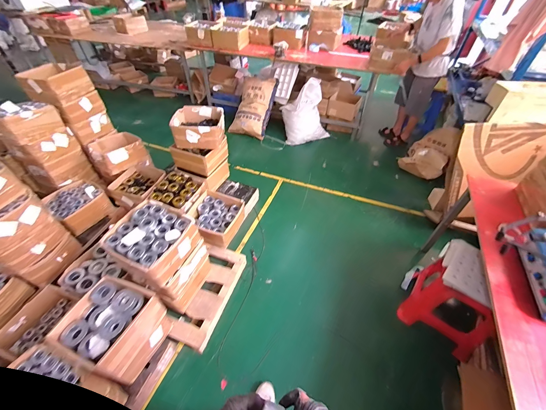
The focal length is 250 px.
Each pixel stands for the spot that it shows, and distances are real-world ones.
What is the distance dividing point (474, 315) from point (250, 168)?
6.557ft

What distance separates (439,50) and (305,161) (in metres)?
1.340

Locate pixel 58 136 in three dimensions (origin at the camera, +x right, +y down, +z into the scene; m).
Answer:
(-1.544, -0.488, 1.770)

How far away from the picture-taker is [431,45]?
1943 millimetres

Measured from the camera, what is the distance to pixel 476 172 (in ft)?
5.228

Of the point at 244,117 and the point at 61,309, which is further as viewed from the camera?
the point at 244,117

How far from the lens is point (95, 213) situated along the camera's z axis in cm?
178.7

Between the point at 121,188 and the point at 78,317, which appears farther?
the point at 121,188

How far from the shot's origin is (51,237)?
1417mm

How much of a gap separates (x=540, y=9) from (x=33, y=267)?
307.4 cm

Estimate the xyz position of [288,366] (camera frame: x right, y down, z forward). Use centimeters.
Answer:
(8.5, 87.5, 133.2)

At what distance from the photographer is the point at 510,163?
1554 mm

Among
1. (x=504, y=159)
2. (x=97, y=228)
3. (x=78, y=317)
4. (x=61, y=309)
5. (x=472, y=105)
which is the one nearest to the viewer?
(x=78, y=317)

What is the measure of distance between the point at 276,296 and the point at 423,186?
1.655 metres

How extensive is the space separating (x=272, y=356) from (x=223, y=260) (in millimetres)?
634

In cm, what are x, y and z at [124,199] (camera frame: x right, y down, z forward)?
(-108.4, -3.8, 179.8)

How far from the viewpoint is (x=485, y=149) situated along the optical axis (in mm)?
1542

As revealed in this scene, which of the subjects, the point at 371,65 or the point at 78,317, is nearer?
the point at 78,317

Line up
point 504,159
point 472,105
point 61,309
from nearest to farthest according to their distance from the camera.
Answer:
1. point 61,309
2. point 504,159
3. point 472,105

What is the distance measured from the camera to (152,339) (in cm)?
116.8

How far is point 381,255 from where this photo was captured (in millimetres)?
1762

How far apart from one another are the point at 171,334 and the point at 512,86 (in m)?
2.389

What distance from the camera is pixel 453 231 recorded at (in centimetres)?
156.6
